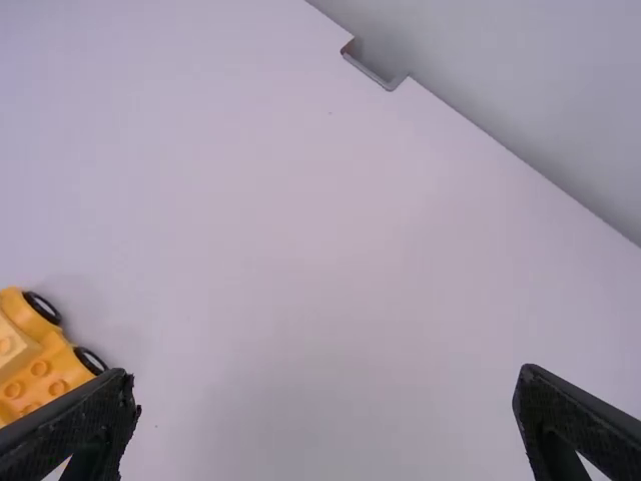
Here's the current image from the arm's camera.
[INFO] the surface at [415, 270] depth from viewpoint: 30.8 cm.
[INFO] the surface at [208, 129] depth from viewpoint: 32.0 cm.
[INFO] the surface at [176, 283] depth from viewpoint: 27.4 cm.
[INFO] the surface at [311, 241] depth from viewpoint: 30.2 cm.
[INFO] the surface at [564, 252] depth from viewpoint: 33.8 cm.
[INFO] the surface at [208, 75] depth from viewpoint: 33.9 cm.
